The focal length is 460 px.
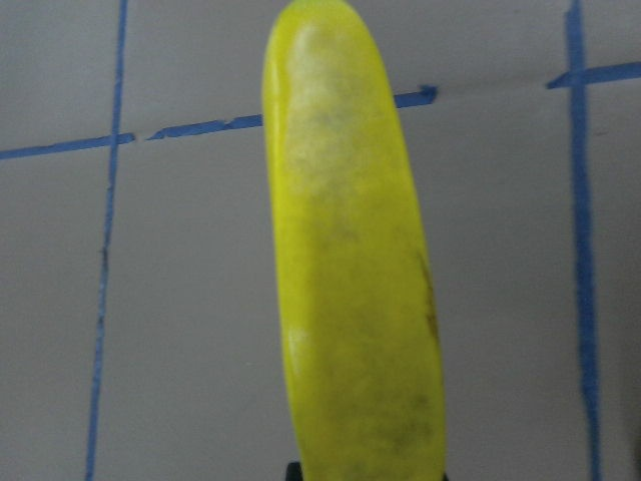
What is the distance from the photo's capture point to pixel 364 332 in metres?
0.113

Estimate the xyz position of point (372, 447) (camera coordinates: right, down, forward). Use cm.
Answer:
(1.2, 5.1, 11.2)

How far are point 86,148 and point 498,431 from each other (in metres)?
0.443

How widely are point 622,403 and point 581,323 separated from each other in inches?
1.91

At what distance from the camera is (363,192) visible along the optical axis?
117 millimetres

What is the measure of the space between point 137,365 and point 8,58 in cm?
39.9

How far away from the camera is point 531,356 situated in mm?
285

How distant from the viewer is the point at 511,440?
285 millimetres

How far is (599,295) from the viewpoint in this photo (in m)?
0.274

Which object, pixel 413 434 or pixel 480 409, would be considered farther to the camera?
pixel 480 409

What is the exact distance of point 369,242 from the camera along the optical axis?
0.116 metres

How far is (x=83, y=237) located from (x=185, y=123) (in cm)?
15.6

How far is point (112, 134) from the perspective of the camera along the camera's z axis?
45.3cm

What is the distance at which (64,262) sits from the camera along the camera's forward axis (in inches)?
18.18

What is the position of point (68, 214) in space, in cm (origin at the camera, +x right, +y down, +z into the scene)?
(-25.5, -2.4, 46.7)

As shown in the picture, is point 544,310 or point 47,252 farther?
point 47,252

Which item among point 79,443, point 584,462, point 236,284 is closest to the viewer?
point 584,462

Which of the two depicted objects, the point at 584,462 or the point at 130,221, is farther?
the point at 130,221

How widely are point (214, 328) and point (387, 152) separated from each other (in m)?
0.297

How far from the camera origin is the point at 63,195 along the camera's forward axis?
472mm

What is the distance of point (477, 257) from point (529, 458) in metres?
0.126

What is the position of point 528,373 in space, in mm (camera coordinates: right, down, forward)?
(127, 83, 285)

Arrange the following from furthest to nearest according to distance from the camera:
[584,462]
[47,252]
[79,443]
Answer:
[47,252], [79,443], [584,462]
